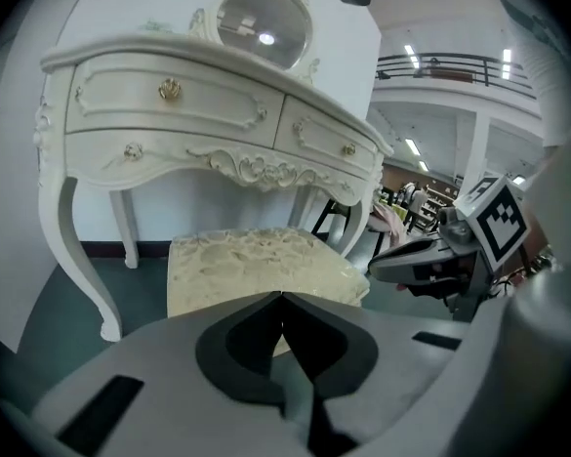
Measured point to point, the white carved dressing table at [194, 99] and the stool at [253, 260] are 0.28 m apart.
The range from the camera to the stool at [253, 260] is 0.24 m.
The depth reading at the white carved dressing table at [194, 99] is 0.15 m.
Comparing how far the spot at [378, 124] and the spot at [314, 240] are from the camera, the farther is the spot at [378, 124].
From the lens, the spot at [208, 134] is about 0.20 m away.
